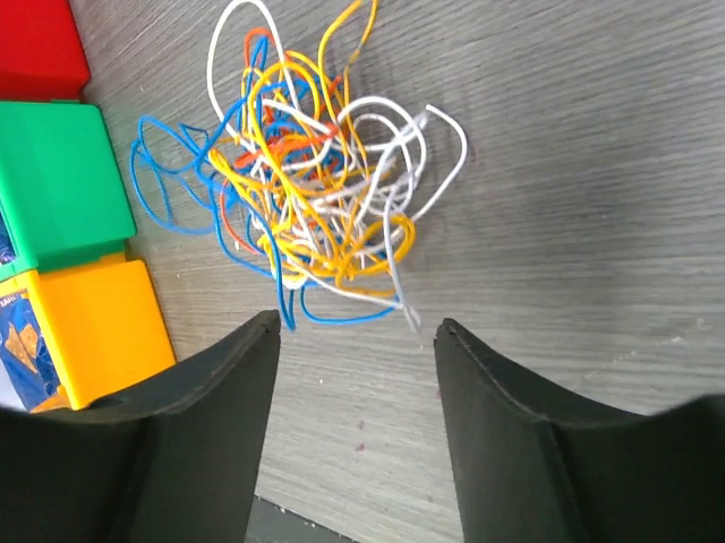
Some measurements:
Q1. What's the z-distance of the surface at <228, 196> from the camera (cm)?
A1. Roughly 25.5 centimeters.

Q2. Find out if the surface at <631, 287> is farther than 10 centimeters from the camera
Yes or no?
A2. yes

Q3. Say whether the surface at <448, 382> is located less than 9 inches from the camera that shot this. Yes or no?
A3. yes

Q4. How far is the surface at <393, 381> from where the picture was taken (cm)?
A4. It's about 22.0 centimeters away.

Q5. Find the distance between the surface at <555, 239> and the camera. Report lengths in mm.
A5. Its depth is about 157 millimeters.

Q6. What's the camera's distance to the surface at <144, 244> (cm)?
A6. About 34.4 centimeters.

